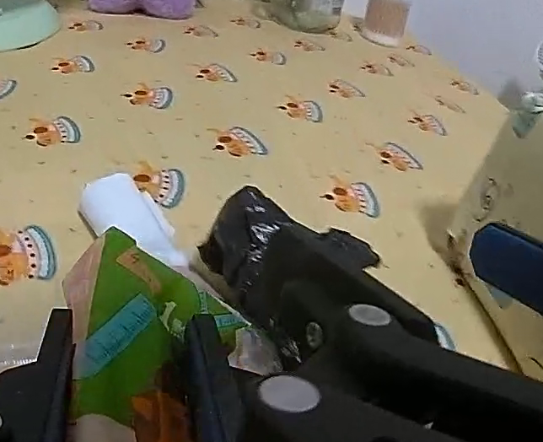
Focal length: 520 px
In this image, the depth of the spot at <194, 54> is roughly 0.44 m.
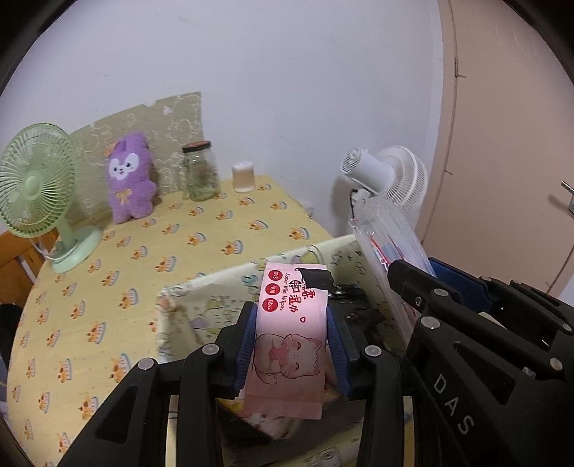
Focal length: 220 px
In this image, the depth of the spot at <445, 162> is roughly 0.82 m.
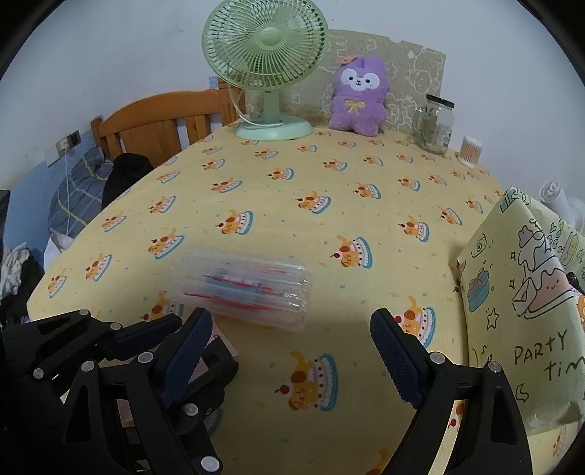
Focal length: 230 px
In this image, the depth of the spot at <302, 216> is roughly 0.23 m.
